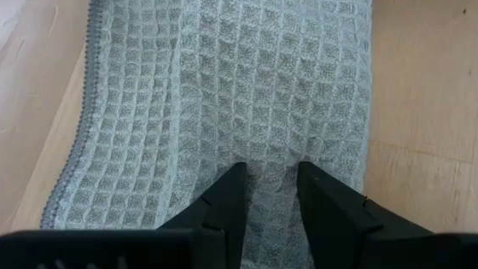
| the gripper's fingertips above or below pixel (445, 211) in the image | Above |
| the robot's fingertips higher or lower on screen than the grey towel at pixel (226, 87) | Lower |
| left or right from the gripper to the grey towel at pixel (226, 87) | Left |
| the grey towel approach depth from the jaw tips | 0.7 centimeters |
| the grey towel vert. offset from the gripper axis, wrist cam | Up by 3.6 centimeters |
